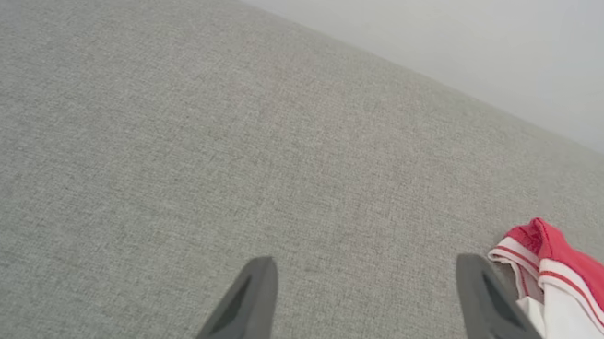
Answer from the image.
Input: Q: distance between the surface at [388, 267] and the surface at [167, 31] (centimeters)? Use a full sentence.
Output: The distance from the surface at [388, 267] to the surface at [167, 31] is 24.1 cm.
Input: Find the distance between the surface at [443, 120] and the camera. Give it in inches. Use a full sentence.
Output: From the viewpoint of this photo, the surface at [443, 120] is 13.4 in away.
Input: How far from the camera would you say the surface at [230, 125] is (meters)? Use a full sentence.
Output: From the viewpoint of this photo, the surface at [230, 125] is 0.288 m away.
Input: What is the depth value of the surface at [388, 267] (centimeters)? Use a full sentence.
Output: The depth of the surface at [388, 267] is 23.3 cm.
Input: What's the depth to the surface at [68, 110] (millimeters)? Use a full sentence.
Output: Relative to the camera, the surface at [68, 110] sits at a depth of 272 mm.
